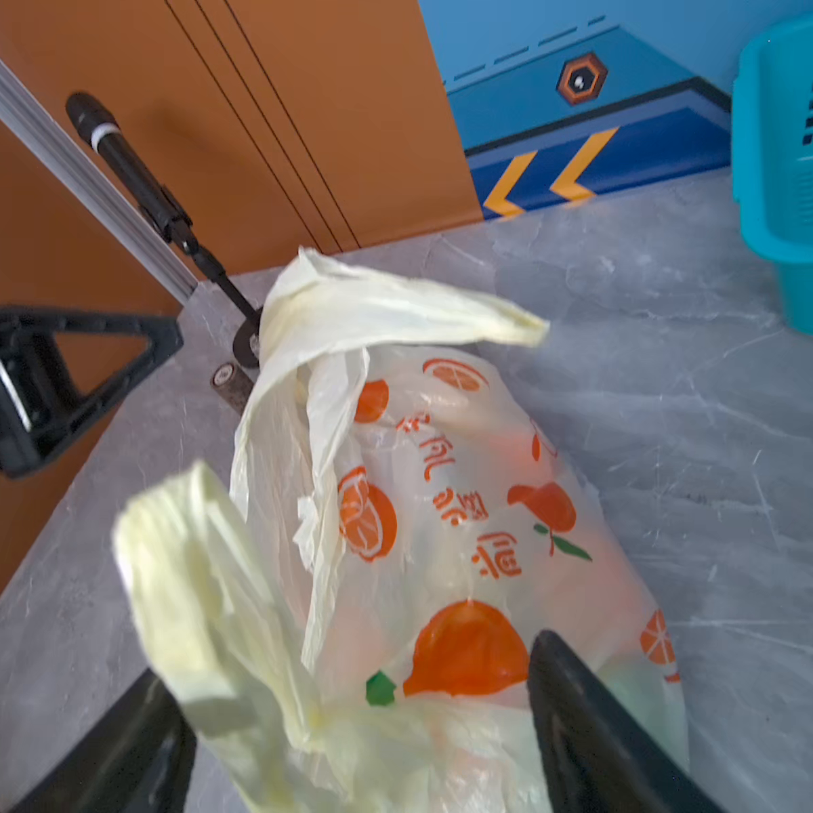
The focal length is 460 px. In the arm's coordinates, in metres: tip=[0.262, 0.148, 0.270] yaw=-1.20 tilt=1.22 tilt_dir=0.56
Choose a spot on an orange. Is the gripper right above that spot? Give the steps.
Orange: at (469, 653)
Where the gripper would land: (505, 725)
Offset right in the picture: about -0.010 m
Offset up in the picture: about 0.025 m
Picture right, in the arm's axes = (cos(yaw), sin(yaw)) = (cos(-1.20), sin(-1.20)) = (0.362, -0.932)
Picture up, in the arm's axes = (-sin(yaw), cos(yaw)) = (0.932, 0.362)
Move = offset right * picture right + offset up * picture up = -0.010 * (0.362, -0.932) + 0.025 * (0.932, 0.362) = (0.020, 0.018) m
Target = tip + move = (0.262, 0.148) + (0.020, 0.018) = (0.282, 0.166) m
Distance to move = sqrt(0.020^2 + 0.018^2) = 0.027 m
Lined up (within 0.02 m)? 0.027 >= 0.02, so no
